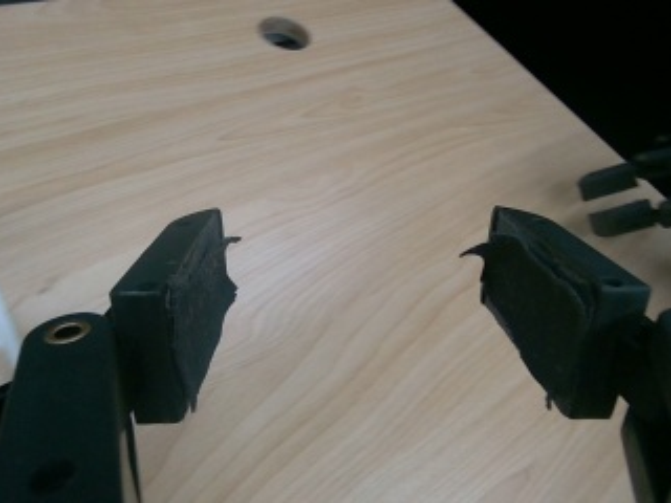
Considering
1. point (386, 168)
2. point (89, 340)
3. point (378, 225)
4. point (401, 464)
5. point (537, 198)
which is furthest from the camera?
point (537, 198)

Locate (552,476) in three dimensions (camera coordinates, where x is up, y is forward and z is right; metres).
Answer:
(-0.133, 0.270, 0.128)

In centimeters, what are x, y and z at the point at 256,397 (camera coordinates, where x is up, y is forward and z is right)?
(-7.8, 24.3, -4.2)

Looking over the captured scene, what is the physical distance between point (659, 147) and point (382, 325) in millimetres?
271

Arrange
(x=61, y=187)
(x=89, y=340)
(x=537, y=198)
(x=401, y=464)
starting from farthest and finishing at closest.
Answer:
1. (x=537, y=198)
2. (x=61, y=187)
3. (x=401, y=464)
4. (x=89, y=340)

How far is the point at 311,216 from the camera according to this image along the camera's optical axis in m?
0.32

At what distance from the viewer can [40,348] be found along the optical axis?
0.215 feet

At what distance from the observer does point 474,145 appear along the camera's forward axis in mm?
424

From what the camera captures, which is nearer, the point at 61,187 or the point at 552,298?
the point at 552,298

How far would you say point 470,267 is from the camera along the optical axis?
0.34 metres

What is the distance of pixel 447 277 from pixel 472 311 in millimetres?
29

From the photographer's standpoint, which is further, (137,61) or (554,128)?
(554,128)

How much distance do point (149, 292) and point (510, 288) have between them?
71 millimetres

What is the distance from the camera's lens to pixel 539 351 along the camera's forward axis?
0.09 meters

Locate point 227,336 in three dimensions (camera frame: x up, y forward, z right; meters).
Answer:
(-0.048, 0.255, -0.061)

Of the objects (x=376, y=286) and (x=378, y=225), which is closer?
(x=376, y=286)

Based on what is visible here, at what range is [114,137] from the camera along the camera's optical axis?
0.998 feet

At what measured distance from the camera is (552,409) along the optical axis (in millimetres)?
294

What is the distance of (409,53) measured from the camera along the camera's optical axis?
0.48 m

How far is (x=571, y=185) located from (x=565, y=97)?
259mm

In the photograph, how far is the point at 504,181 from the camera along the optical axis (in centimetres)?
40.9

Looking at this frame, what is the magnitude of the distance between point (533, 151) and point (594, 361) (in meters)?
0.42

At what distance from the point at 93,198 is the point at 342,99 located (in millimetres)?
225
